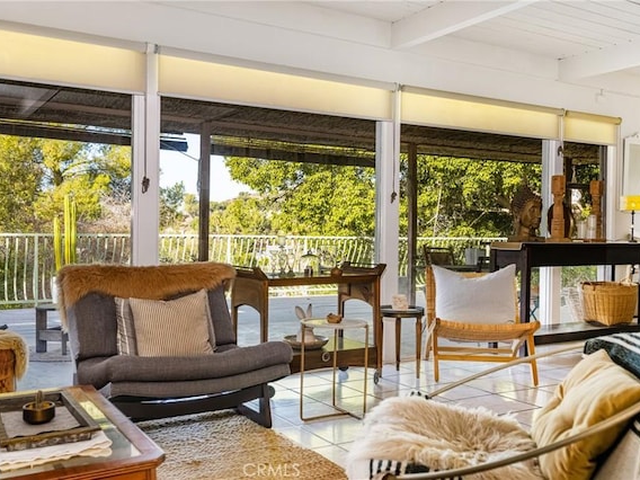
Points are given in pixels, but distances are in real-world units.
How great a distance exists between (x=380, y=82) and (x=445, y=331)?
6.75 ft

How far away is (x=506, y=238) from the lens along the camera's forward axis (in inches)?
240

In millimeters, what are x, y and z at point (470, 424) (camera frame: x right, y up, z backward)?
(512, -627, -2142)

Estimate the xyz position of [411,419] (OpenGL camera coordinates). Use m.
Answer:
(0.31, -0.60, -2.11)

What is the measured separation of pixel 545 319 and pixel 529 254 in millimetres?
1303

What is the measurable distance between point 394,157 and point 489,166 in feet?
3.95

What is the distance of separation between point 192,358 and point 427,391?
1.93m

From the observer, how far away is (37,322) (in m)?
3.97

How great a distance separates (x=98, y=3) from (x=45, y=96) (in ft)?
2.22

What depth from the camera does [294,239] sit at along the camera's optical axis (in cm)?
488

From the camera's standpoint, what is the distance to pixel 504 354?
4810 mm

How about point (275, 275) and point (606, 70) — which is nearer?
point (275, 275)

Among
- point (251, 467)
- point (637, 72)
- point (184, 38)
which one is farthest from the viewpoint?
point (637, 72)

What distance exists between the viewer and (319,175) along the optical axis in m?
5.03

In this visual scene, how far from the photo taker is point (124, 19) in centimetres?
405

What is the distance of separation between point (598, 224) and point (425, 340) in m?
2.30

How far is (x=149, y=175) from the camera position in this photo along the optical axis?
421 centimetres

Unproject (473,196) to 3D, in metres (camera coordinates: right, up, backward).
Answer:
(1.43, 0.40, -5.87)

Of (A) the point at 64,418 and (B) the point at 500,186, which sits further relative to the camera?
(B) the point at 500,186

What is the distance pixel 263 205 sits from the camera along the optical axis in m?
4.76

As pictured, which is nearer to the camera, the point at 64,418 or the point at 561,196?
the point at 64,418

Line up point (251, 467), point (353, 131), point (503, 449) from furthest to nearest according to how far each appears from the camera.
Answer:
point (353, 131) > point (251, 467) > point (503, 449)

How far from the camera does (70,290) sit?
3434 mm
